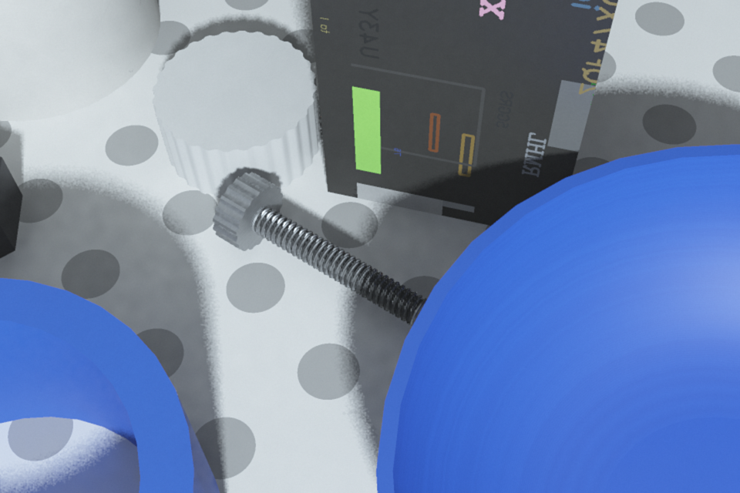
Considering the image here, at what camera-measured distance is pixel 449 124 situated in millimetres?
223

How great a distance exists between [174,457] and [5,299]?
0.050 meters

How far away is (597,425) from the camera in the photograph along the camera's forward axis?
21.5 cm

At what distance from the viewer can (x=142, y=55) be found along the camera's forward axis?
28.6 cm

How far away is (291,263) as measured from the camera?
9.71 inches

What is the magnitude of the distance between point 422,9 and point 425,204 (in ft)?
0.222

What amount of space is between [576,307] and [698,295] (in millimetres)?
31

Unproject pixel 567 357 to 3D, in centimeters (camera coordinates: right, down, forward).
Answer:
(4.6, 2.6, 21.7)

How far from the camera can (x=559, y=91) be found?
20.4cm

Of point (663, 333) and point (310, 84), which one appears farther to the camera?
point (310, 84)

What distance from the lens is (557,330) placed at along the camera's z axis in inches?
8.50

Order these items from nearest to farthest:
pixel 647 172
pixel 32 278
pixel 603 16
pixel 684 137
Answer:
pixel 603 16 → pixel 647 172 → pixel 32 278 → pixel 684 137

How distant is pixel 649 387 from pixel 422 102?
8.5 cm

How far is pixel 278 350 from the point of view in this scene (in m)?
0.233

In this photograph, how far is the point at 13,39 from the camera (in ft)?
0.822

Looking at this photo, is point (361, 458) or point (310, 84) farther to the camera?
point (310, 84)

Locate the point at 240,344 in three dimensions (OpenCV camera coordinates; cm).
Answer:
(-3.2, 2.4, 23.4)
